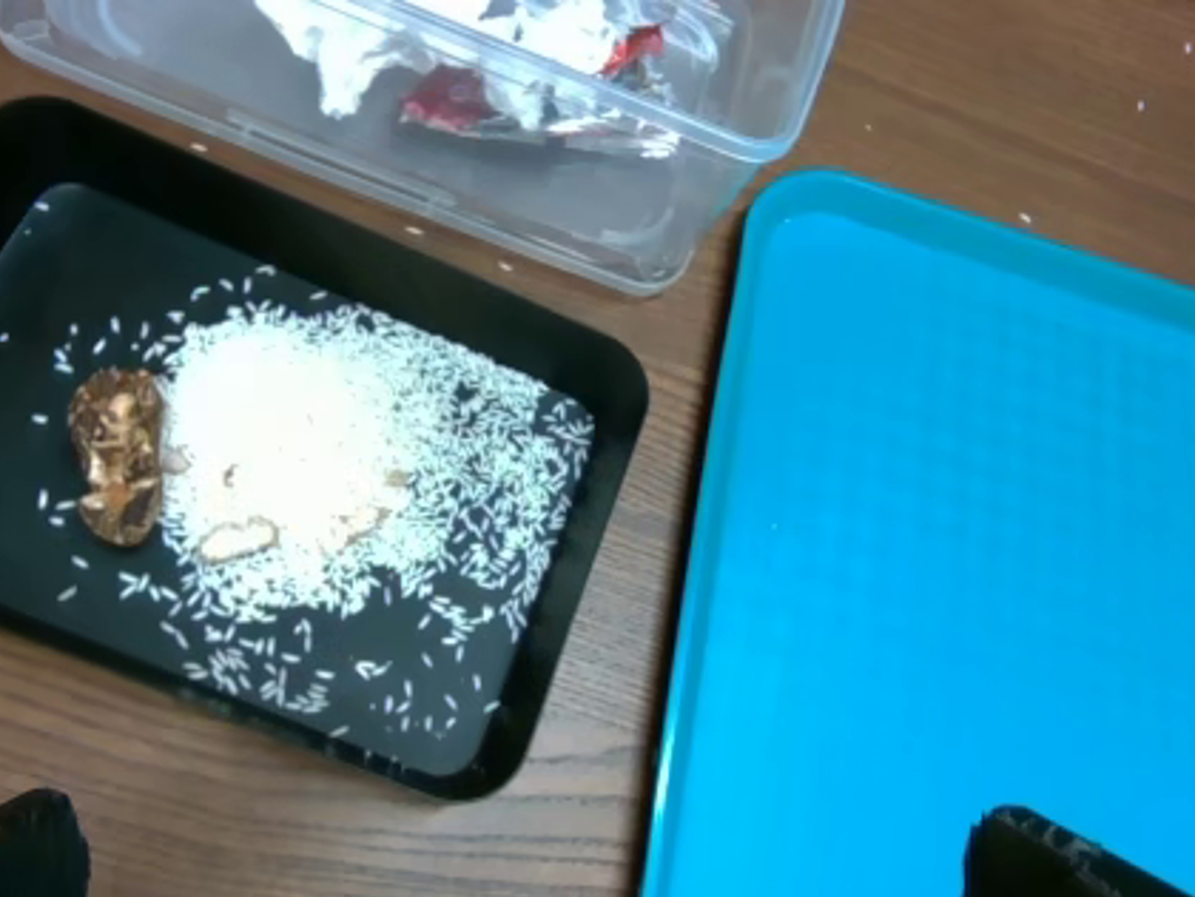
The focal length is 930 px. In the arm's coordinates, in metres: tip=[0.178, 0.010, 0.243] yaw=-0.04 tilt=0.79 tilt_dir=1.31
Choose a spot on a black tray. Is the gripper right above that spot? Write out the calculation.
Black tray: pixel (61, 186)
Going straight down, the gripper lands at: (370, 821)
Gap right in the picture: about -0.138 m
Gap up in the picture: about 0.243 m
Picture right, in the arm's axes = (cos(yaw), sin(yaw)) = (cos(-0.04), sin(-0.04)) = (0.999, -0.040)
Picture up, in the arm's axes = (-sin(yaw), cos(yaw)) = (0.040, 0.999)
Move = gap right * picture right + gap up * picture up = -0.138 * (0.999, -0.040) + 0.243 * (0.040, 0.999) = (-0.128, 0.248) m
New position = tip + move = (0.178, 0.010) + (-0.128, 0.248) = (0.050, 0.258) m
Distance to move = sqrt((-0.128)^2 + 0.248^2) = 0.279 m
Lined up (within 0.02 m)? 0.279 >= 0.02, so no
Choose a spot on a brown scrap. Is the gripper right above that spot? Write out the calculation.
Brown scrap: pixel (118, 408)
Going straight down, the gripper lands at: (370, 821)
Gap right in the picture: about -0.098 m
Gap up in the picture: about 0.138 m
Picture right, in the arm's axes = (cos(yaw), sin(yaw)) = (cos(-0.04), sin(-0.04)) = (0.999, -0.040)
Picture up, in the arm's axes = (-sin(yaw), cos(yaw)) = (0.040, 0.999)
Move = gap right * picture right + gap up * picture up = -0.098 * (0.999, -0.040) + 0.138 * (0.040, 0.999) = (-0.092, 0.142) m
New position = tip + move = (0.178, 0.010) + (-0.092, 0.142) = (0.086, 0.152) m
Distance to move = sqrt((-0.092)^2 + 0.142^2) = 0.169 m
Lined up (within 0.02 m)? 0.169 >= 0.02, so no
